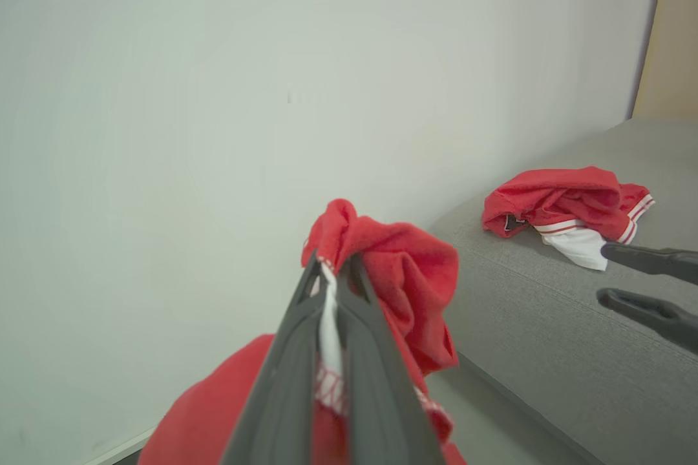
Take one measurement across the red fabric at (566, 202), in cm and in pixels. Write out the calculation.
True size ≈ 25.7 cm
Opposite edges: (485, 199), (646, 205)
Size in the image = √((646 − 485)² + (205 − 199)²) = 161 px
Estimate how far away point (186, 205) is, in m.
0.486
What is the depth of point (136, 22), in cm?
37.8
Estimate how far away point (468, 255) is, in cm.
52.8
